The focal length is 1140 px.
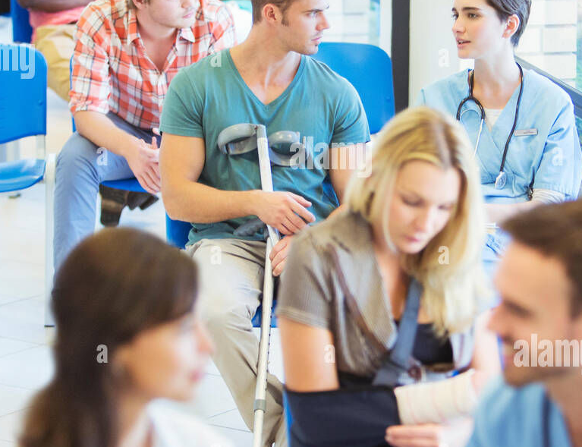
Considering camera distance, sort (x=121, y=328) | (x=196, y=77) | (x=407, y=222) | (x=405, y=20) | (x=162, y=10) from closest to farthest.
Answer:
(x=121, y=328) < (x=407, y=222) < (x=196, y=77) < (x=162, y=10) < (x=405, y=20)

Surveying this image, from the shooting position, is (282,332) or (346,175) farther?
(346,175)

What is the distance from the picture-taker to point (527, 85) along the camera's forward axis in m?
3.00

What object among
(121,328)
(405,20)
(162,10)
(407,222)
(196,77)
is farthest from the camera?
(405,20)

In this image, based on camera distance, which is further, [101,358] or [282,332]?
[282,332]

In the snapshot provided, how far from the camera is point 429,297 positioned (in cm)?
180

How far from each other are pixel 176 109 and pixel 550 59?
1.77 m

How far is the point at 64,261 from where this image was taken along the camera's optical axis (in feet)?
3.72

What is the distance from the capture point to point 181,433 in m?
1.22

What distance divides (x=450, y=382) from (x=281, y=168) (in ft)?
4.25

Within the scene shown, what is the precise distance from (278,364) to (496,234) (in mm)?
1018

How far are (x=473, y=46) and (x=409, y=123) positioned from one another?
1.39 metres

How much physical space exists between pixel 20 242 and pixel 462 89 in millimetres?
2529

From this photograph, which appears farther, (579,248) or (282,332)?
(282,332)

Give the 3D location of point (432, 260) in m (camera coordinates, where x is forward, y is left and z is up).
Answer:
(1.77, -0.22, -0.06)

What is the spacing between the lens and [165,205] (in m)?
2.98

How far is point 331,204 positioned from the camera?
9.93 feet

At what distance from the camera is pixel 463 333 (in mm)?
1839

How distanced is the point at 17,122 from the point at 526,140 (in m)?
2.13

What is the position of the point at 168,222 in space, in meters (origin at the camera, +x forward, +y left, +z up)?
(3.15, 0.34, 0.00)

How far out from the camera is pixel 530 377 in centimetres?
122

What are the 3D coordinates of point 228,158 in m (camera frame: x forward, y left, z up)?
(2.95, 0.16, 0.17)

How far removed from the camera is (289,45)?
2.94 m
